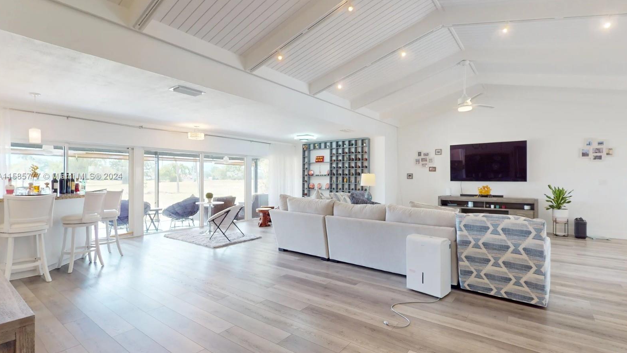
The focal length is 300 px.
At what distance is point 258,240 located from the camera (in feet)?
19.7

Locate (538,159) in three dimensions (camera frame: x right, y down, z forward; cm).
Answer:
(510, -39, 690)

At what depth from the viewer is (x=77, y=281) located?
3671mm

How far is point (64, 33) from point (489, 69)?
670cm

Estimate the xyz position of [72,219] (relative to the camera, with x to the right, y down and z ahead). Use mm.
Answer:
(-3258, 574, 4090)

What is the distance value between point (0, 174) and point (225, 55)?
3.95 metres

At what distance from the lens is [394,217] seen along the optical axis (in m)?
3.84

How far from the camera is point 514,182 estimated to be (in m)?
7.15

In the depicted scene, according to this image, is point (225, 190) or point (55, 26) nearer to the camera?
point (55, 26)

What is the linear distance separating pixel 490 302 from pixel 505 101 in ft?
19.1

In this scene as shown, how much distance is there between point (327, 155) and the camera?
9579 mm

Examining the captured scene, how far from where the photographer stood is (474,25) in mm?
4323

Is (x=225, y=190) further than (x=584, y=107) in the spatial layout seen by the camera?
Yes

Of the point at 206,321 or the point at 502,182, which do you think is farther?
the point at 502,182

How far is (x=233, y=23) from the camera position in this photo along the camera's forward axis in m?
3.59

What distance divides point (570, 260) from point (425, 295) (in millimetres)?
2957

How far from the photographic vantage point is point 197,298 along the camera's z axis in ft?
10.4

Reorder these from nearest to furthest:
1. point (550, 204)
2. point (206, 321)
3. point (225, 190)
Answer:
point (206, 321) → point (550, 204) → point (225, 190)

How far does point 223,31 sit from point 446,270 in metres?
3.76

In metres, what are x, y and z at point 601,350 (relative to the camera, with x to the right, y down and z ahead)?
(2.11, 1.27, 2.23)

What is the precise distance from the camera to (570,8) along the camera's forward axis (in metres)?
3.59

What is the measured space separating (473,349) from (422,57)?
4755 millimetres

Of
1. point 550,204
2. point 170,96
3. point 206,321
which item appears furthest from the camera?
point 550,204
